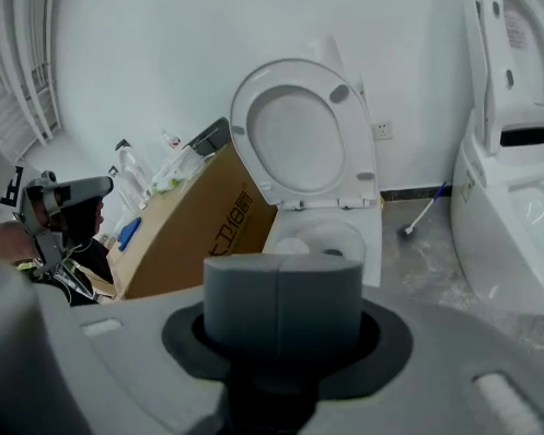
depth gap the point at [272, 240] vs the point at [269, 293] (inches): 19.7
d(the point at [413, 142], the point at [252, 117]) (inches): 25.3
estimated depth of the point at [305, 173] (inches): 17.4
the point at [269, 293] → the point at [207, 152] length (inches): 29.4
